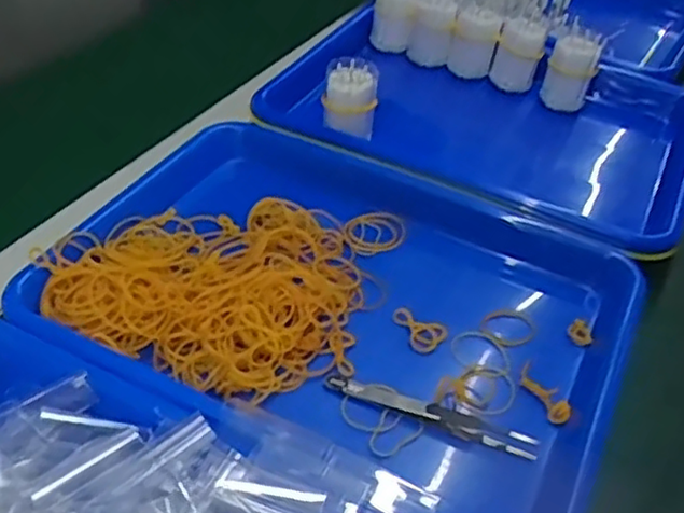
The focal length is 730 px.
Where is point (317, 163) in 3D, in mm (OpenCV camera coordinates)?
(-19, -69, 547)

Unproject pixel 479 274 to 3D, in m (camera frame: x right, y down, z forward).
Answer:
(0.093, 0.012, 0.498)

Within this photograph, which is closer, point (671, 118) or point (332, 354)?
point (332, 354)

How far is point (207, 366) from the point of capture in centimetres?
40.0

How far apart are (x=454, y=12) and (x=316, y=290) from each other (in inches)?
13.16

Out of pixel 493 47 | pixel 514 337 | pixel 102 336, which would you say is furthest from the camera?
pixel 493 47

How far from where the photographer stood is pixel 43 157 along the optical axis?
3.130 feet

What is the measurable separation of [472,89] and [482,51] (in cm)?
3.5

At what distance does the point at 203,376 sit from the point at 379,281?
135 mm

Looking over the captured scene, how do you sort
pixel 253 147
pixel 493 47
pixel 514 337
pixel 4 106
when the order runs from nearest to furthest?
1. pixel 514 337
2. pixel 253 147
3. pixel 493 47
4. pixel 4 106

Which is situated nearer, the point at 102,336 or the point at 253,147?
the point at 102,336

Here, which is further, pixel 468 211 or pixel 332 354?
pixel 468 211

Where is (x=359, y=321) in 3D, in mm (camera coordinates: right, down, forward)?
(10, 40, 445)

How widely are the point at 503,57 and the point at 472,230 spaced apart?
0.741 feet

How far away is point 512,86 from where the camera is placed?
665 mm

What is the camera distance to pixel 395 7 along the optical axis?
670mm

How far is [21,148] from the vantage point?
37.10 inches

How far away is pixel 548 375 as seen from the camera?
42.7 cm

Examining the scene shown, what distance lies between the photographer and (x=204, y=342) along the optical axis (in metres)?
0.40

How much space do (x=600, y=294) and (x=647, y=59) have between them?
1.637 feet

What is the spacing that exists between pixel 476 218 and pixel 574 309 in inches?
3.52

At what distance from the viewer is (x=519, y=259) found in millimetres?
500

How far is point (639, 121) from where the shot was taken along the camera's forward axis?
0.68 m
